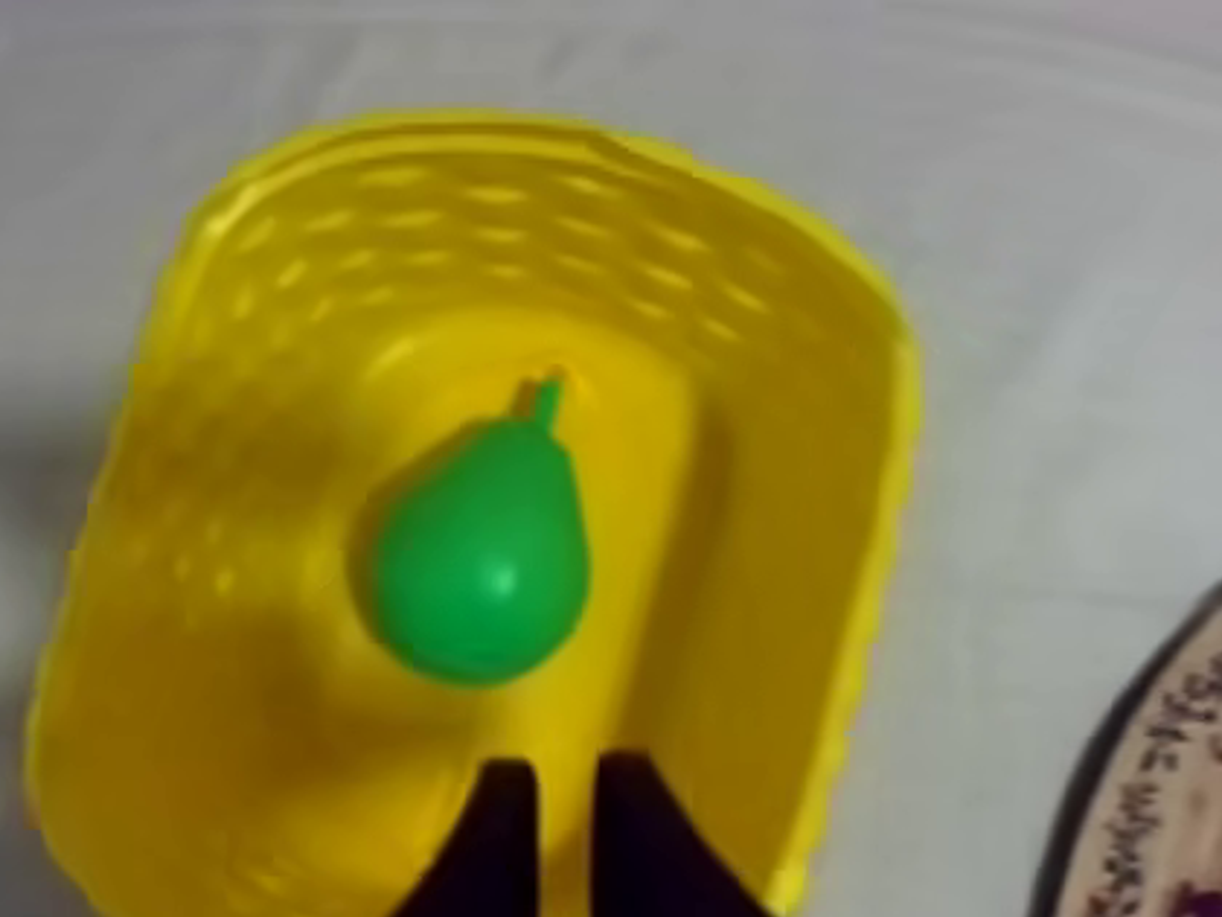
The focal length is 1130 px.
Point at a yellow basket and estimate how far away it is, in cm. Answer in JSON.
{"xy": [434, 254], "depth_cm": 33.9}
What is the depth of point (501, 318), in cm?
37.5
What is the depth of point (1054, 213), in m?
0.40
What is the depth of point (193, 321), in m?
0.29
